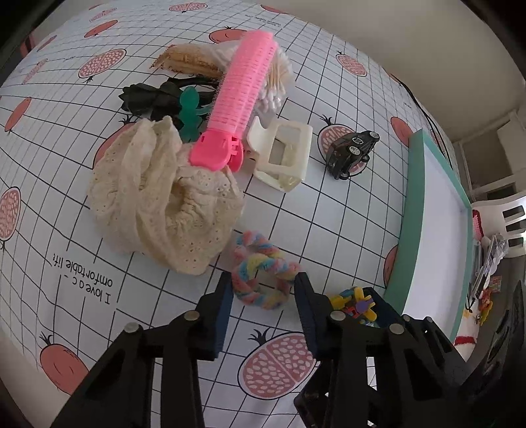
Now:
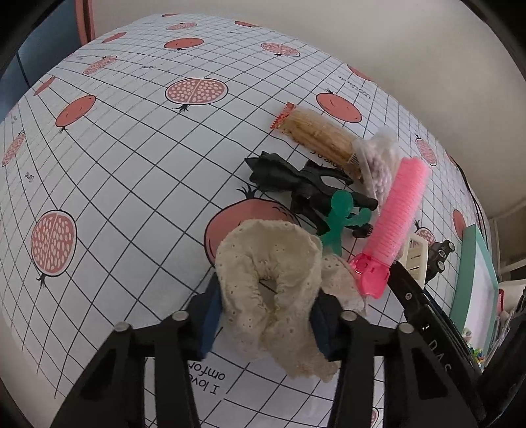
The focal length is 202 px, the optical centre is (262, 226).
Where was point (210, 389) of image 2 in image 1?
[104, 299]
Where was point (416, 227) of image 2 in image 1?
[325, 122]
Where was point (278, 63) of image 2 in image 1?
[180, 18]
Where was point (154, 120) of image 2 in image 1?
[68, 96]
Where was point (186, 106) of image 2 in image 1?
[91, 77]
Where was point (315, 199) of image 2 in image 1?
[171, 105]
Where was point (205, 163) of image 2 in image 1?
[99, 111]
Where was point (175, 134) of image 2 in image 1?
[81, 100]
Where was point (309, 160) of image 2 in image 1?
[170, 78]
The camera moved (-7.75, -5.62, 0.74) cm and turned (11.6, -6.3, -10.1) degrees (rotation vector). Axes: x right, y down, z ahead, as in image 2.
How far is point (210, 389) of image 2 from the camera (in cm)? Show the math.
Same point in image 1: (104, 299)
Lens distortion: too large to triangulate
Depth ≈ 10.2 cm
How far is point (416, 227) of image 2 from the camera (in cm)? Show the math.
Same point in image 1: (325, 122)
Lens distortion: too large to triangulate
Depth ≈ 18.7 cm
